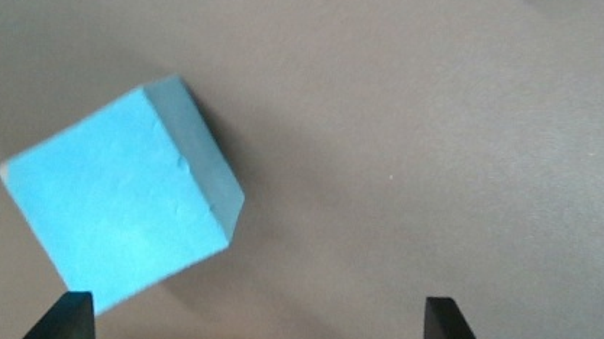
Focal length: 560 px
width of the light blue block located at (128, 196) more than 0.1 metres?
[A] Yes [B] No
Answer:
[B]
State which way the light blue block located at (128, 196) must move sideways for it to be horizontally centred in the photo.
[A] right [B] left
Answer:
[A]
